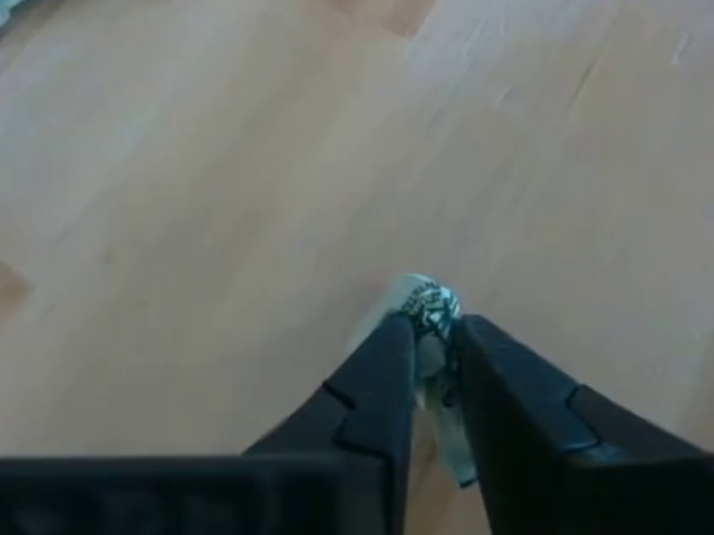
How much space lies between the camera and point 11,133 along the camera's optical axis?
0.13m

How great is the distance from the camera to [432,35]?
0.432ft

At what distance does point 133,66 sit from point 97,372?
0.07 meters

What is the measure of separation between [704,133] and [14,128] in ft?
0.52

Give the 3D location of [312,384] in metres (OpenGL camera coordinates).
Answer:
(-0.009, -0.023, -0.111)

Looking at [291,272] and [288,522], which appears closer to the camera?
[288,522]

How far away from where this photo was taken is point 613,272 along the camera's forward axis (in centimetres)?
11.2

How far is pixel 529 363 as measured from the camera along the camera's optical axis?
8.3 centimetres

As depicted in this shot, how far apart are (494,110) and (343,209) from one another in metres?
0.04

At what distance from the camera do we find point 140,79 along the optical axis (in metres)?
0.14

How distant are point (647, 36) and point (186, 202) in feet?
0.37

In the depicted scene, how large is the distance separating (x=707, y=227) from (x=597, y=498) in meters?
0.08

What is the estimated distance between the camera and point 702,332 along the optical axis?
0.11 m

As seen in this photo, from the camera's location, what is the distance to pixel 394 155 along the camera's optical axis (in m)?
0.12

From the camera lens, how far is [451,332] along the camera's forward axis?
0.354ft

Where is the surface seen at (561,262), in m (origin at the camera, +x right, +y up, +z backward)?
(0.042, 0.001, -0.113)

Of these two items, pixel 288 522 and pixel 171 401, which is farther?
pixel 171 401

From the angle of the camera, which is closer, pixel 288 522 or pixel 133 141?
pixel 288 522

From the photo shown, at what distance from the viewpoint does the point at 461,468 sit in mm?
103

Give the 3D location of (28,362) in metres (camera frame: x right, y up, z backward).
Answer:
(-0.066, -0.019, -0.117)
